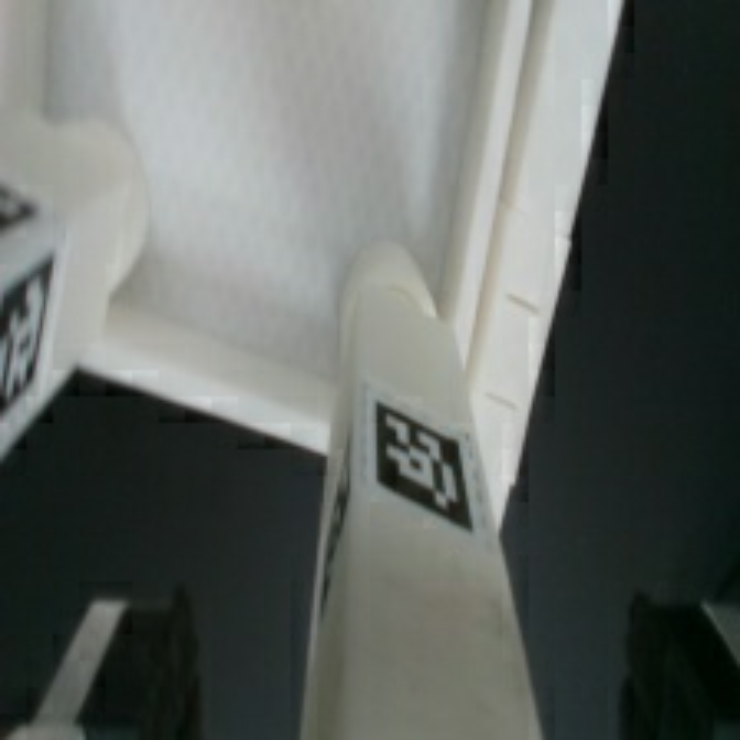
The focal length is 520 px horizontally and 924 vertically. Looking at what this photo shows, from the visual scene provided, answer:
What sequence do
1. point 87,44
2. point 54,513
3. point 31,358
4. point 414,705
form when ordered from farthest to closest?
point 54,513 → point 87,44 → point 31,358 → point 414,705

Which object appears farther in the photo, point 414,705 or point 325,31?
point 325,31

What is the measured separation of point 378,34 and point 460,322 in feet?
0.205

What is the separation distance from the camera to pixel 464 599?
0.090 metres

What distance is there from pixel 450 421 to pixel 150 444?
0.132m

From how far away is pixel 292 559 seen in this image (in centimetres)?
21.5

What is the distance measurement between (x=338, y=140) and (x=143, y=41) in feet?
0.219

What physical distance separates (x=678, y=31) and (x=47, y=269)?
0.204 metres

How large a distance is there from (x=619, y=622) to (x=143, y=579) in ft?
0.670

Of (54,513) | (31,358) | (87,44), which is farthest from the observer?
(54,513)

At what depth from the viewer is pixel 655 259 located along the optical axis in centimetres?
20.4

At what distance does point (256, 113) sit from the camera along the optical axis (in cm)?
18.1

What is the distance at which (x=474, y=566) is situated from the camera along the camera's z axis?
9.6 centimetres

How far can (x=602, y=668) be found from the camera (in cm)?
23.7

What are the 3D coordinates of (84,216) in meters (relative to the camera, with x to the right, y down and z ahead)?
(-0.072, -0.021, 0.130)

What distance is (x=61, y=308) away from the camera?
12.9cm

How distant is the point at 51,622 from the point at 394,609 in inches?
7.48

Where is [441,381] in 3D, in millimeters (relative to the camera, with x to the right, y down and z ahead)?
(17, 2, 132)

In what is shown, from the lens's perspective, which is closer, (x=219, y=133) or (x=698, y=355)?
(x=219, y=133)

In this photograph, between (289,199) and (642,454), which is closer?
(289,199)

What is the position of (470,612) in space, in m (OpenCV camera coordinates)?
(0.016, 0.024, 0.088)

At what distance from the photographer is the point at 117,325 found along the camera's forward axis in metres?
0.178

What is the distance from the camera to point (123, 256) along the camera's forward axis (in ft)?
0.549
